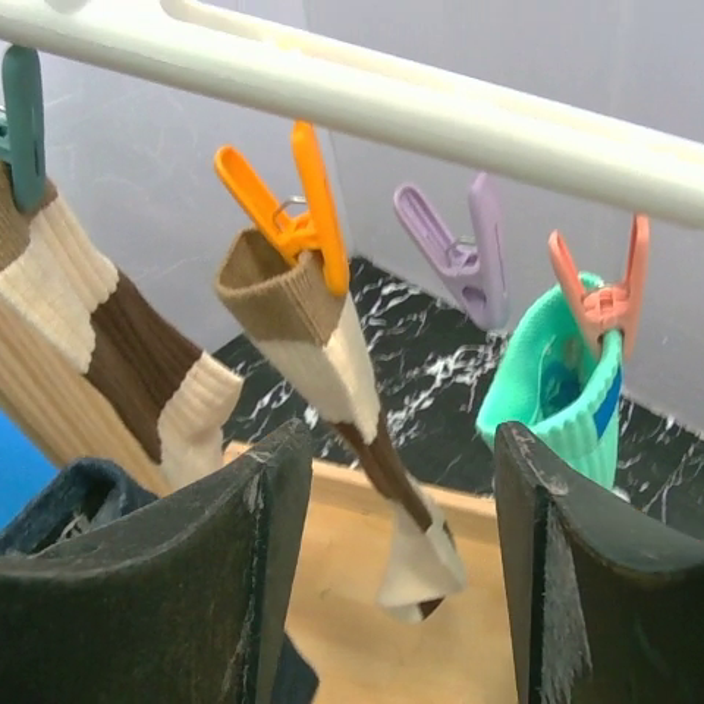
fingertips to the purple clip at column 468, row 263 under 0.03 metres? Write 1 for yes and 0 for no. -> 0
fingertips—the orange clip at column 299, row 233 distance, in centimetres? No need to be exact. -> 8 centimetres
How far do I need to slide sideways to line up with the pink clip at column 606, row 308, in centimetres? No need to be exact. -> right: 7 centimetres
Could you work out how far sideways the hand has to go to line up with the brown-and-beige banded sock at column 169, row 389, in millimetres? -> left: 114 millimetres
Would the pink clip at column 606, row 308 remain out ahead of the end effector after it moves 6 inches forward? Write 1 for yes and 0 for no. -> 0
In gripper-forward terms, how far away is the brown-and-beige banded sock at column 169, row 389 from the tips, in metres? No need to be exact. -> 0.10 metres
